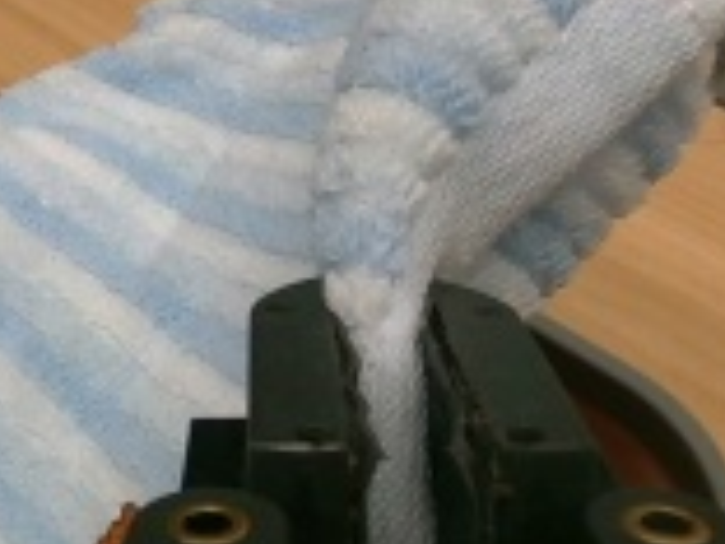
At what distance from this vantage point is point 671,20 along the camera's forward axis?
0.376 feet

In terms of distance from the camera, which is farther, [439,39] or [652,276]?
[652,276]

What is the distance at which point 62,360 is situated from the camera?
0.141m

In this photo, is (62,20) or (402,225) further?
(62,20)

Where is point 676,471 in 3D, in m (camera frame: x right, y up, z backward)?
(0.054, -0.035, -0.180)

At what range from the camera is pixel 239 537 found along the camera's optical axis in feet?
0.219

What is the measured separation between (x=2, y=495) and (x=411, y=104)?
0.228ft

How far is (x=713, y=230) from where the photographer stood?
34.5cm

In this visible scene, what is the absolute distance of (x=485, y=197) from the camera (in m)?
0.117

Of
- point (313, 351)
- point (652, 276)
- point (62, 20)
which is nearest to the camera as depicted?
point (313, 351)

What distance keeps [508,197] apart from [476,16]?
0.021m

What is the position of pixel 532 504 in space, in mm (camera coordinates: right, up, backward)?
(12, -17, -75)

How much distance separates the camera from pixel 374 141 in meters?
0.108

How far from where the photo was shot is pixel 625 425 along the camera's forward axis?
0.187m

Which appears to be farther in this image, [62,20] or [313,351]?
[62,20]

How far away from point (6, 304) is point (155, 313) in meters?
0.025

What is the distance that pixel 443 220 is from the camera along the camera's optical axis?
0.112 m

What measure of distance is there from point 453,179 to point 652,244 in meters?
0.243

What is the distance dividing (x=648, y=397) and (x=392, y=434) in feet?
0.343

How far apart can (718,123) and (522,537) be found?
339mm

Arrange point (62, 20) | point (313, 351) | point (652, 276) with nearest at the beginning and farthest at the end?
point (313, 351)
point (652, 276)
point (62, 20)

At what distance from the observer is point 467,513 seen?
0.080 meters

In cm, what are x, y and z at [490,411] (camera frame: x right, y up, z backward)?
(1.0, -1.1, -8.0)
